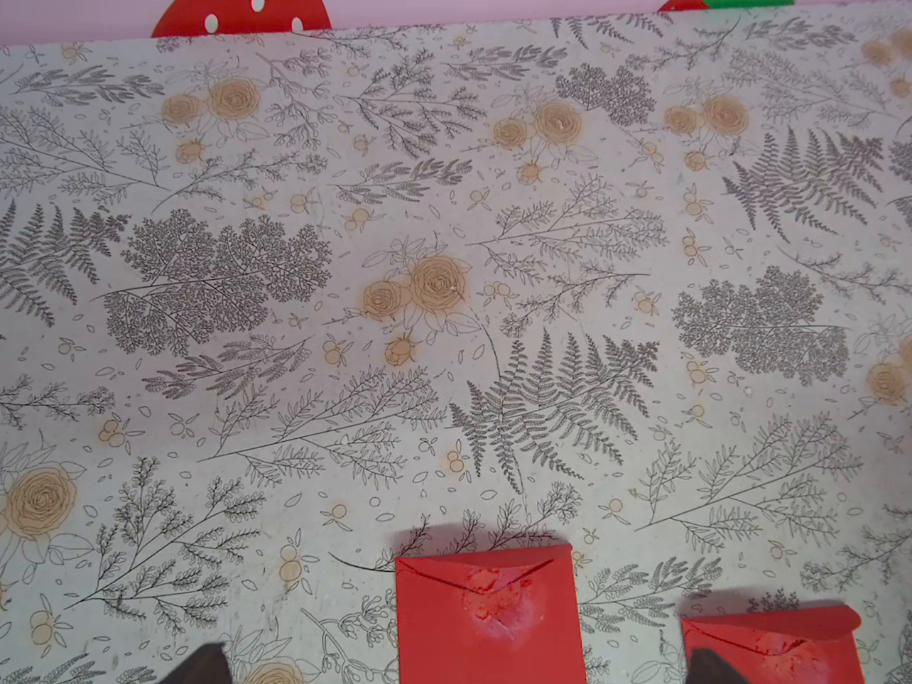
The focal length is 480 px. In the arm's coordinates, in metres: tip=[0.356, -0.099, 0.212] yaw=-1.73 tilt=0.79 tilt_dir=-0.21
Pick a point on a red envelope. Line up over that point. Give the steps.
Red envelope: pixel (488, 621)
Spot straight below the gripper: (450, 598)
Error right in the picture ≈ 0.022 m
Error up in the picture ≈ -0.013 m
Picture right, in the arm's axes = (cos(yaw), sin(yaw)) = (cos(-1.73), sin(-1.73)) = (-0.159, -0.987)
Picture up, in the arm's axes = (-sin(yaw), cos(yaw)) = (0.987, -0.159)
Move = error right · picture right + error up · picture up = 0.022 · (-0.159, -0.987) + (-0.013) · (0.987, -0.159) = (-0.016, -0.020) m
Goal = tip + move = (0.356, -0.099) + (-0.016, -0.020) = (0.340, -0.119) m
Distance to move = √((-0.016)² + (-0.020)²) = 0.026 m
Lined up before the move (within 0.02 m)? 0.026 ≥ 0.02, so no
